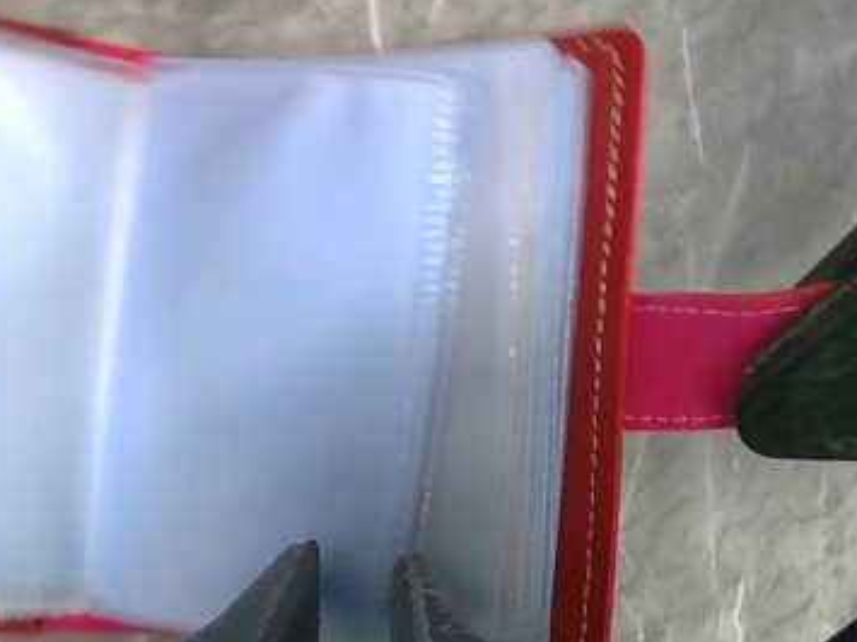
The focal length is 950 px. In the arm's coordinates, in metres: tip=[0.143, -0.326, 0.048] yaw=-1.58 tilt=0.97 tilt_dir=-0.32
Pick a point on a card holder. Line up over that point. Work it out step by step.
Card holder: at (170, 319)
Where the gripper would land: (341, 569)
Gap right in the image ≈ -0.025 m
Gap up in the image ≈ 0.041 m
Image right, in the arm's axes = (cos(yaw), sin(yaw)) = (cos(-1.58), sin(-1.58)) = (-0.009, -1.000)
Image up, in the arm's axes = (-sin(yaw), cos(yaw)) = (1.000, -0.009)
Move = gap right × image right + gap up × image up = -0.025 × (-0.009, -1.000) + 0.041 × (1.000, -0.009) = (0.041, 0.025) m
New position = tip + move = (0.143, -0.326) + (0.041, 0.025) = (0.184, -0.301) m
Distance to move = √(0.041² + 0.025²) = 0.048 m
Lined up already (within 0.02 m)? 0.048 ≥ 0.02, so no
